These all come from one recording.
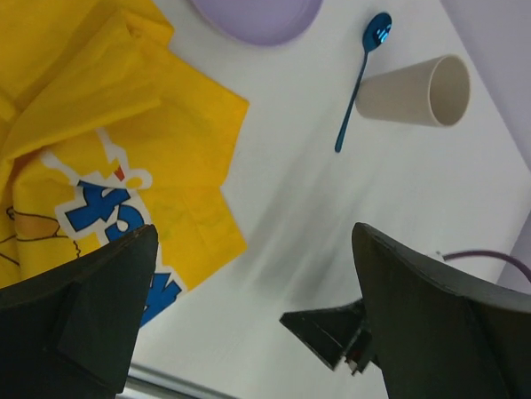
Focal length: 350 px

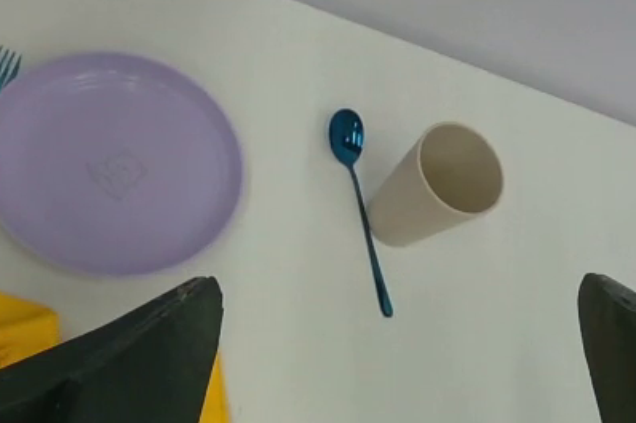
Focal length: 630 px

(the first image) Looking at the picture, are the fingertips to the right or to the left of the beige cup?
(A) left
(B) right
A
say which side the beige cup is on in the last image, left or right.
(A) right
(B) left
A
